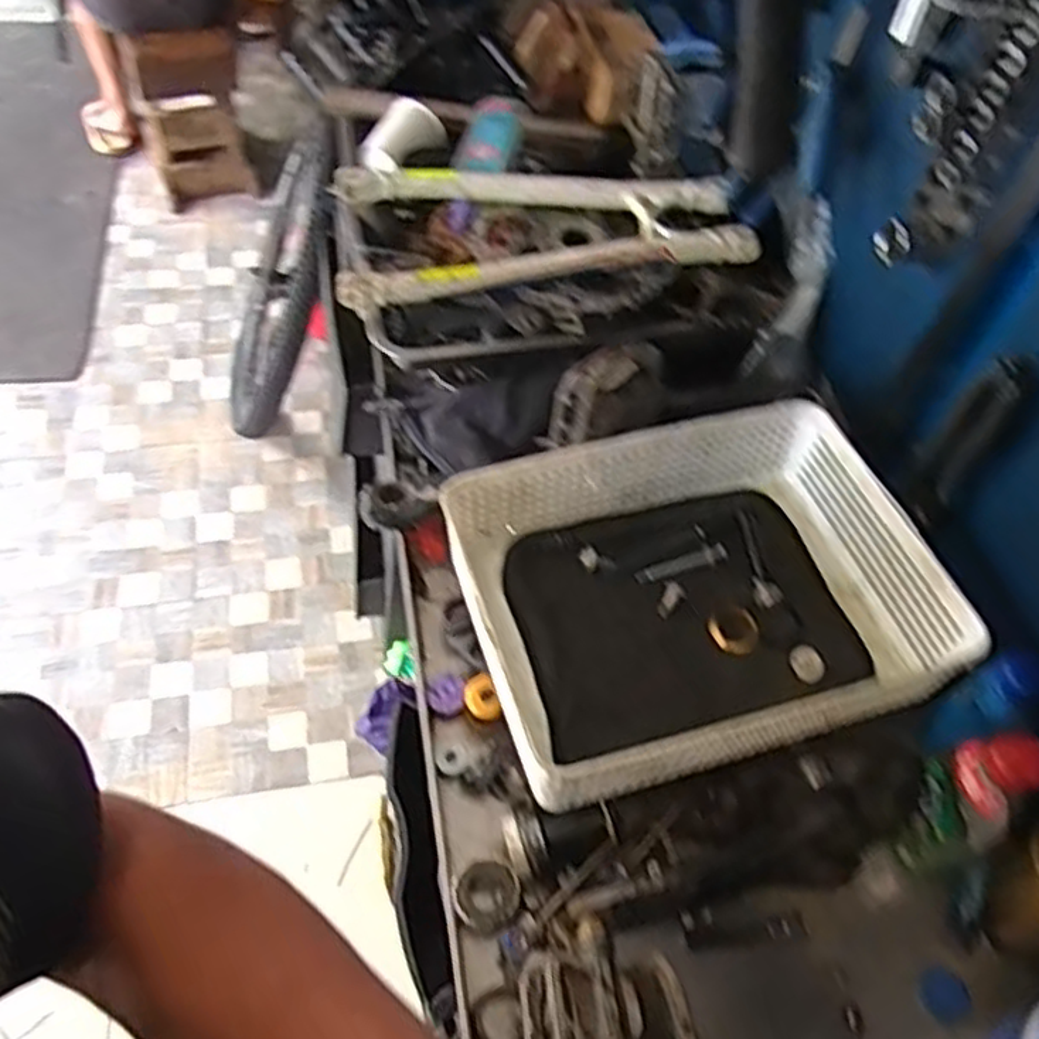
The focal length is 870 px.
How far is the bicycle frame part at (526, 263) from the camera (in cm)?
83.2
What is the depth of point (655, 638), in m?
0.611
